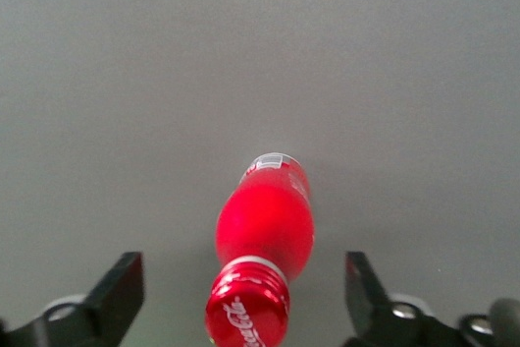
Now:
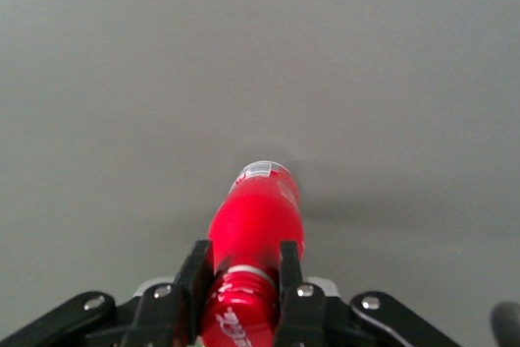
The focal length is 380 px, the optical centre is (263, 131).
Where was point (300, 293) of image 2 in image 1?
on the gripper
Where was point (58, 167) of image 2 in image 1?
[6, 188]
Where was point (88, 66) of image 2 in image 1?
[42, 76]
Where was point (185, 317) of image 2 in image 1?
on the gripper
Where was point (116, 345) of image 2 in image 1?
on the gripper
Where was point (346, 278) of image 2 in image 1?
[324, 300]
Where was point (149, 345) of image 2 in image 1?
on the gripper
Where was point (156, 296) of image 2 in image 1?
on the gripper
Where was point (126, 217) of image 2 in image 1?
[82, 241]
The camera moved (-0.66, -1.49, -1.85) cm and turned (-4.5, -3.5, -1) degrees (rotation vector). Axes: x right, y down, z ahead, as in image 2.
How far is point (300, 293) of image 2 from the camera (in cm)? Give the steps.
Match in image 1: it moves with the camera, so can't triangulate
Depth by eye ≈ 10.7 cm
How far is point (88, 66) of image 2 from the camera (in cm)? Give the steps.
Match in image 1: (42, 76)
Lens distortion: small
Corrected for the turn = (42, 76) rotated by (4.5, 3.5, 1) degrees = (70, 44)
Shift in y = 44 − 66 = -22 px
Pixels from centre = 44 − 131 = -87 px
Depth = (focal length × move down − pixels from centre × move ahead) ÷ shift = (380 × (-1.49) − (-87) × (-1.85)) ÷ (-22) = (-566.2 − 160.95) ÷ (-22) = -727.15 ÷ (-22) = 33.1 cm
